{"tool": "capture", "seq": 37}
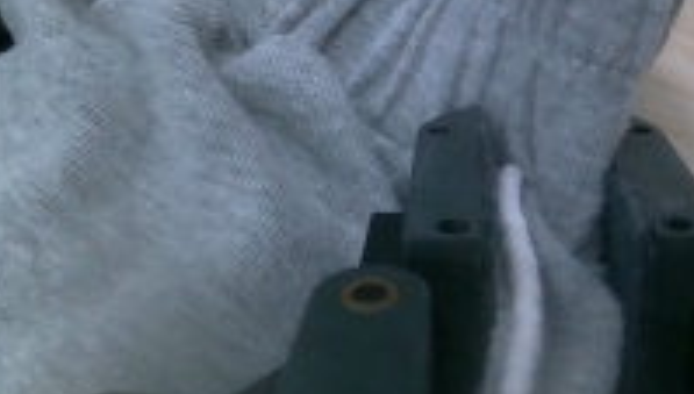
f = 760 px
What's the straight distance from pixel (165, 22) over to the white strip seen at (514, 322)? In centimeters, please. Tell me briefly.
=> Estimated: 6.4cm.
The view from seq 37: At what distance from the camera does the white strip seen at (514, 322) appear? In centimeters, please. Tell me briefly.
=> About 8.3cm.
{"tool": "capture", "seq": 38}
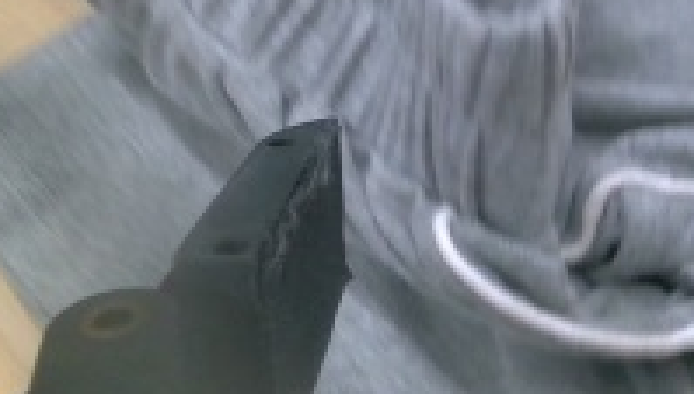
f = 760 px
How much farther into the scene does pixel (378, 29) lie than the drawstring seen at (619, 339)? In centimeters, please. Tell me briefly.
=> About 4.3cm.
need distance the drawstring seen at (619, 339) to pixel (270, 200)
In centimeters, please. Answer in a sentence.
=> I'd say 9.7cm.
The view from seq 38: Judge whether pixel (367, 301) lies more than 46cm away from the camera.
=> No
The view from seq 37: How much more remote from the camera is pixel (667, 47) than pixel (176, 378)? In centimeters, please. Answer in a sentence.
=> It's 2.8cm deeper.
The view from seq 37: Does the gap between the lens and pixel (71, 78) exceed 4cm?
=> Yes
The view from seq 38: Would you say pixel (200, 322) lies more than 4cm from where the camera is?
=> Yes
